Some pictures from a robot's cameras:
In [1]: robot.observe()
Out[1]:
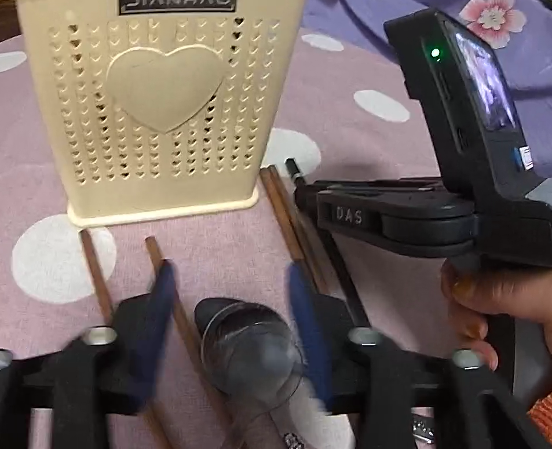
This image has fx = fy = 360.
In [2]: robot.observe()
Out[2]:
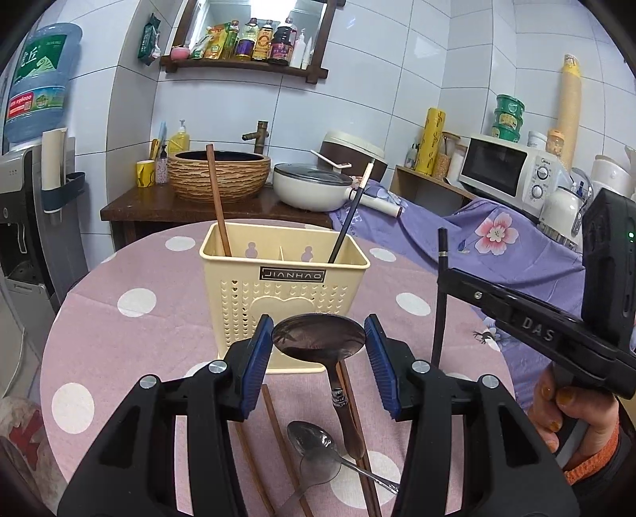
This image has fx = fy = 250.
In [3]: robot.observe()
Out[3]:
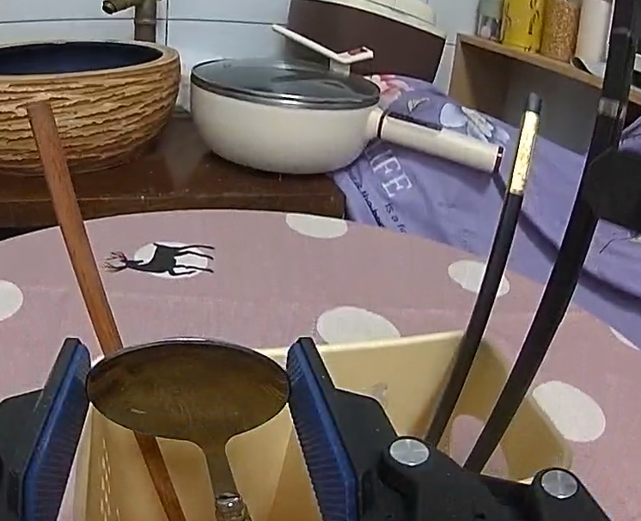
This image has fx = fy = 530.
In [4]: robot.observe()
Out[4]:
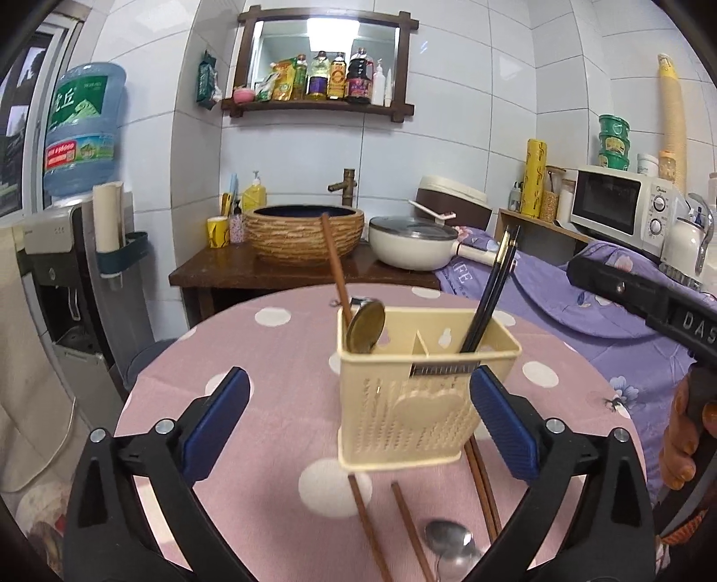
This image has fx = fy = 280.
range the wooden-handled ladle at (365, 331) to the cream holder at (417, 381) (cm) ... 5.6
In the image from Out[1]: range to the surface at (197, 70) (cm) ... 15.6
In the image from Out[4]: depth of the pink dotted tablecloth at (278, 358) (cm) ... 39.7
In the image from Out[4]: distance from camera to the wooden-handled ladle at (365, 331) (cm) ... 21.5
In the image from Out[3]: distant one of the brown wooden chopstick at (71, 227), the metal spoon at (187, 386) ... brown wooden chopstick
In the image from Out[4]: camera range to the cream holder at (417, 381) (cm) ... 18.5
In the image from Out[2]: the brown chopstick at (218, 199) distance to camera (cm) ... 22.2
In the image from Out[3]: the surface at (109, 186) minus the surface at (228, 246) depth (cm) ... 8.5
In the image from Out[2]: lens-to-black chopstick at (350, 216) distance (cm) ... 25.6
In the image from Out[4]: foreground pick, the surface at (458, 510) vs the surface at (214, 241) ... surface at (458, 510)
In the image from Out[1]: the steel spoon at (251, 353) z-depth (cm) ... 16.2
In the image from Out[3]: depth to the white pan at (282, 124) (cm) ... 66.4
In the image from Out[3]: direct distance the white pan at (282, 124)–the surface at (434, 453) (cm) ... 61.8
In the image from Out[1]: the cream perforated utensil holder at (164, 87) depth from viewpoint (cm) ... 15.6
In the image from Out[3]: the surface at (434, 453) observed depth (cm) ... 8.6
